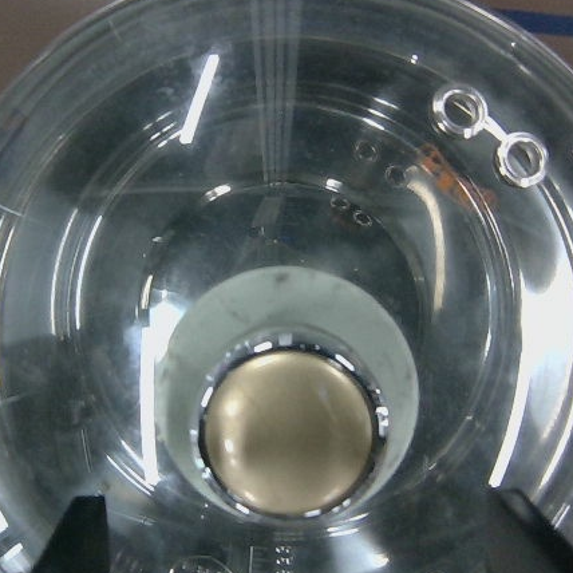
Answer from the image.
1. Is the lid at 82,225 leftward or rightward of the gripper?
left
2. The lid at 82,225 — how far ahead of the fingertips along the approach axis? I need it in cm. No need to be exact.
10
3. My hand camera: how far up or down to the lid at 82,225 from my aim? I need it in cm. No need to be exact.
7 up
4. What's the spacing between the jaw tips and the tan knob at 291,434? I need it in cm. No need to be exact.
3
